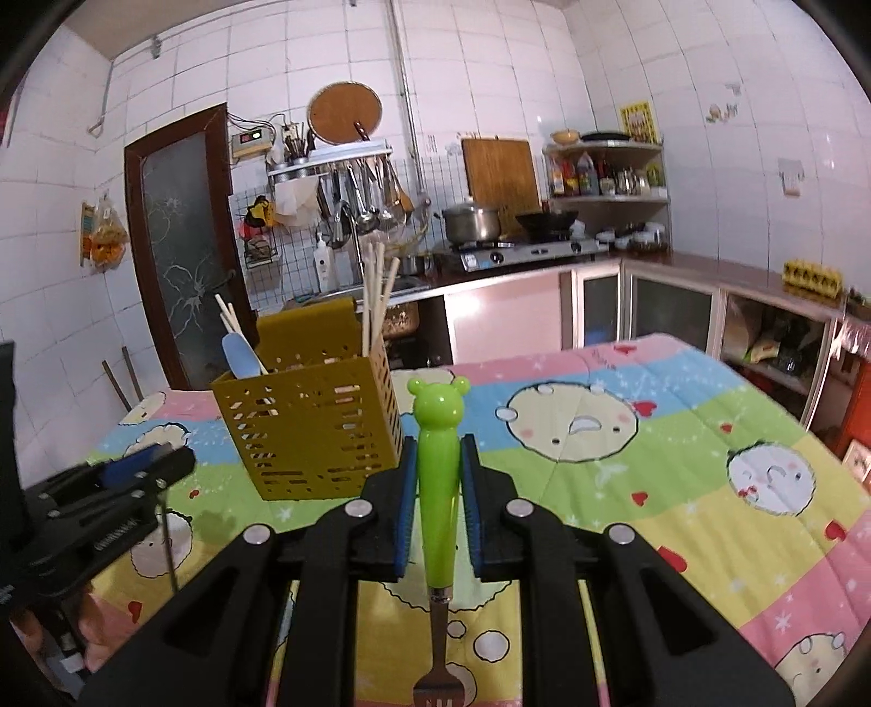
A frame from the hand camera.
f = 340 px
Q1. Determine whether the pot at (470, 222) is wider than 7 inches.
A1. Yes.

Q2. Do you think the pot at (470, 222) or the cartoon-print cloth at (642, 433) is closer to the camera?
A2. The cartoon-print cloth, by the look of it.

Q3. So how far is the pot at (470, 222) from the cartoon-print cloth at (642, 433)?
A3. It comes to 119.5 centimetres.

